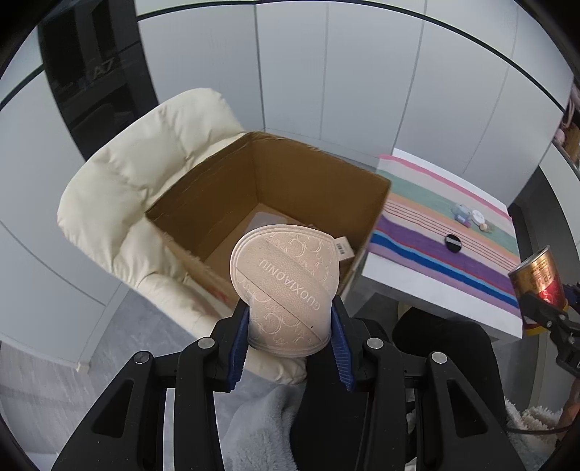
Estimate how far from the lens pixel <338, 310> is. Reply in plain English.
Somewhere near 102 mm.
Point to a striped cloth.
<435, 217>
Estimate how far from the lens the white table is. Reply in plain English.
Around 395 mm.
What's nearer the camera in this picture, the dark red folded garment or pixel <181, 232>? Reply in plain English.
No dark red folded garment in view, so I can't say.
Give me the range from the camera to pixel <128, 252>. Reply in plain English.
Close to 343 mm.
Find the open cardboard box and give the pixel.
<290, 170>
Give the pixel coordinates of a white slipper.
I'd need a view that shows the white slipper, and this one doesn't.
